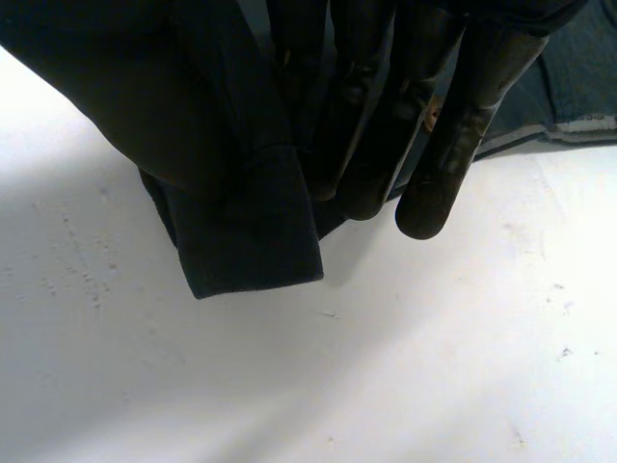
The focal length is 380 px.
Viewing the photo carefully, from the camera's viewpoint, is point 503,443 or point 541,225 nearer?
point 503,443

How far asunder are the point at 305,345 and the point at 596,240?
200 millimetres

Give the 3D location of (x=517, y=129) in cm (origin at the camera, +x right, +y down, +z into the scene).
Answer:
(12.4, -5.8, 22.0)

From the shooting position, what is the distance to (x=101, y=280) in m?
0.14

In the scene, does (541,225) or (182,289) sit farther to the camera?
(541,225)

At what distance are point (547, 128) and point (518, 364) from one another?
14.1 cm

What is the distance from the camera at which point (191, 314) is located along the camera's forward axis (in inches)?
5.45

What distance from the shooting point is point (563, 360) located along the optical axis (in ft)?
0.64

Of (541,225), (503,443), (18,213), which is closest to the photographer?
(18,213)

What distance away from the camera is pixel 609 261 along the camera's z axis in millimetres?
230

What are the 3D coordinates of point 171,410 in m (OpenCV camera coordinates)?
(-0.048, 0.065, 0.135)

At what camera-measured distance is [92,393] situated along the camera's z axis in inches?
5.16

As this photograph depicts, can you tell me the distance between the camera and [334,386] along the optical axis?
149mm

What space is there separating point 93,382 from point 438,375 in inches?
5.41

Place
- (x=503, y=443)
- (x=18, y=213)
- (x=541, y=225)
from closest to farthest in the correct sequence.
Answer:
(x=18, y=213)
(x=503, y=443)
(x=541, y=225)

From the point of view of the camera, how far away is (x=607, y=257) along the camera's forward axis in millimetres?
231

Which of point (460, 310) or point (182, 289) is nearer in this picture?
point (182, 289)

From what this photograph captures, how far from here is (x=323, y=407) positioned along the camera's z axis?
14.6 centimetres

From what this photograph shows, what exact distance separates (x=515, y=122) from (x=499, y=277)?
0.305ft

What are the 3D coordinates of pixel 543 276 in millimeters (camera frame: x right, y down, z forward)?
(130, 26, 205)

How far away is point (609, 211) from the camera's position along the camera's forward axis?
0.24m

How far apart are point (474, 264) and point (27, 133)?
203 millimetres

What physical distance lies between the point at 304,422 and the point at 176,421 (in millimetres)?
47
